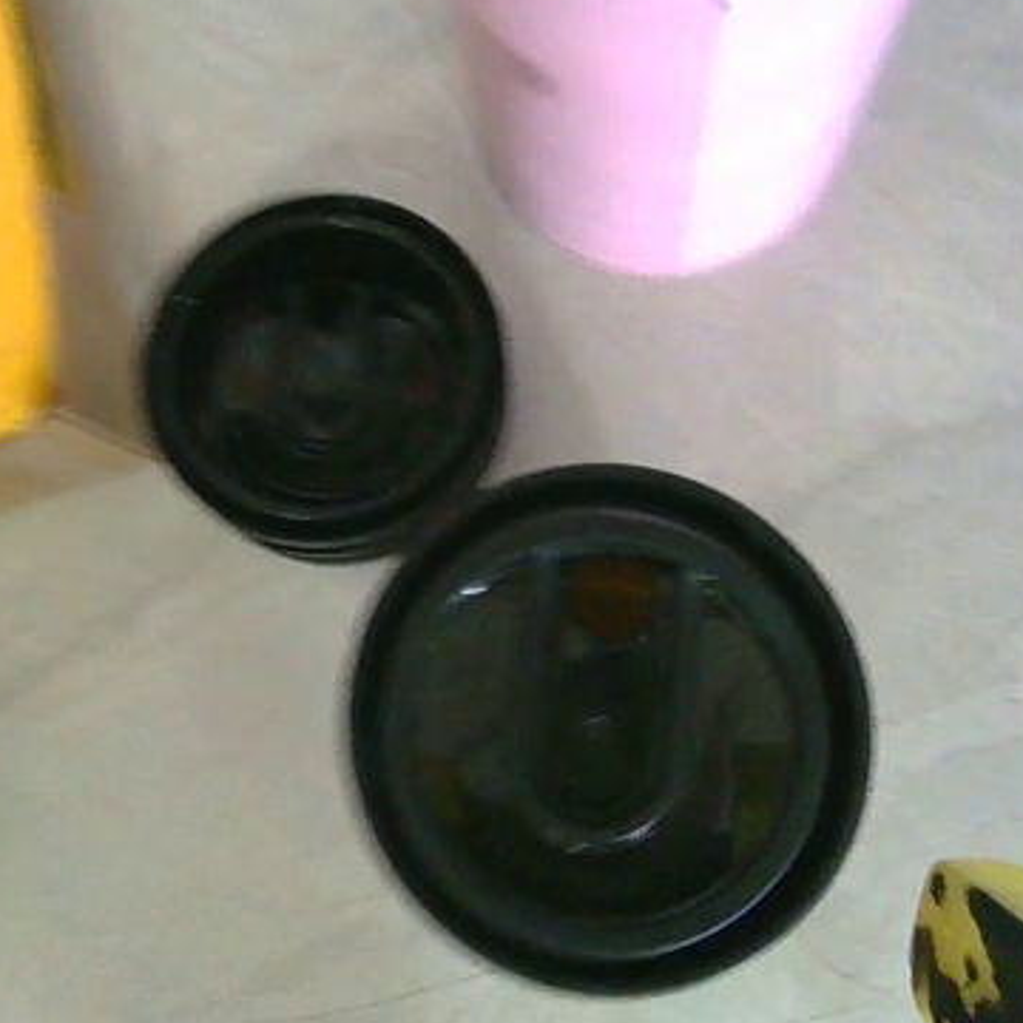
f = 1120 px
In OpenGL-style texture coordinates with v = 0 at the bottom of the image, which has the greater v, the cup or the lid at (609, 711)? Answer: The cup
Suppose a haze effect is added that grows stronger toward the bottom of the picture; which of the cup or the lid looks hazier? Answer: The lid
